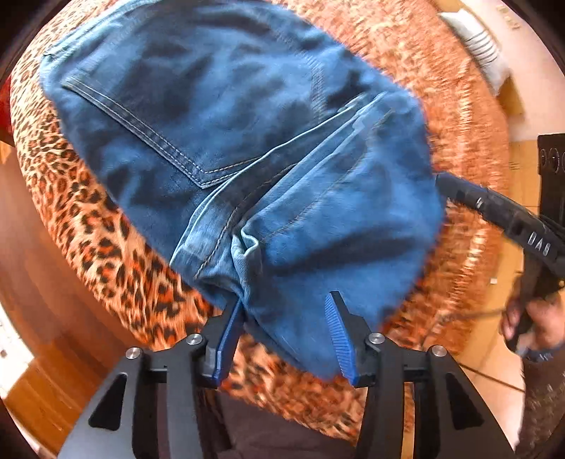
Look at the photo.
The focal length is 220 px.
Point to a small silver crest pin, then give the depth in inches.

Small silver crest pin not visible.

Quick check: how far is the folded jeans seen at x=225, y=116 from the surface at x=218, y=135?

0.6 inches.

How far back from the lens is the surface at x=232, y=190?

5.3 inches.

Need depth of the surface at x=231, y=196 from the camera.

5.3 inches.

